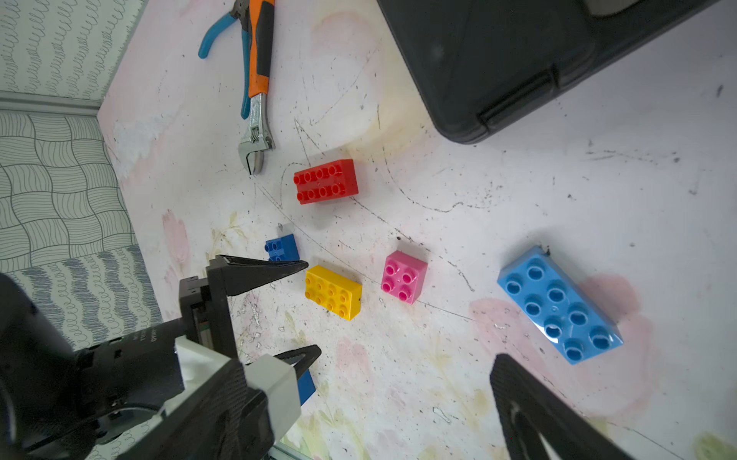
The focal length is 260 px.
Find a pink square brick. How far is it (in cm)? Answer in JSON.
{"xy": [403, 277], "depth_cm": 21.6}
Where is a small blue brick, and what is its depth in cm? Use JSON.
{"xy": [282, 248], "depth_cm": 30.5}
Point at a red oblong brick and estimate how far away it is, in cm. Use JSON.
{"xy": [326, 181], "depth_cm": 24.7}
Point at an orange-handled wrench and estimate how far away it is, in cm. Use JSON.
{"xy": [261, 47], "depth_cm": 26.6}
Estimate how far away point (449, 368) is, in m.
0.235
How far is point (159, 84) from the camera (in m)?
0.431
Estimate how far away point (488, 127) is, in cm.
13.9
